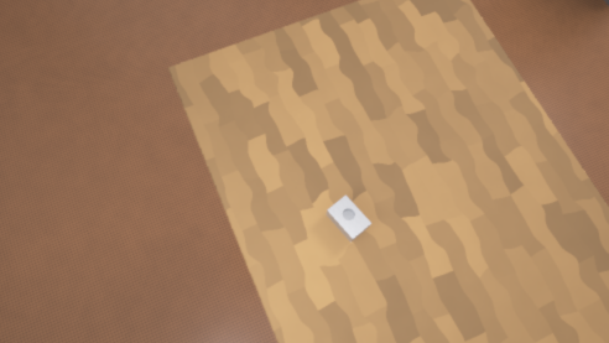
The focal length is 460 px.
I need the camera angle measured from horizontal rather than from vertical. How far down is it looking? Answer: approx. 68°
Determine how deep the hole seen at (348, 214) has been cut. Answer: approx. 1 cm
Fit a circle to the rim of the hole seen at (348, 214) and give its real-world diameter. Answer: approx. 2 cm
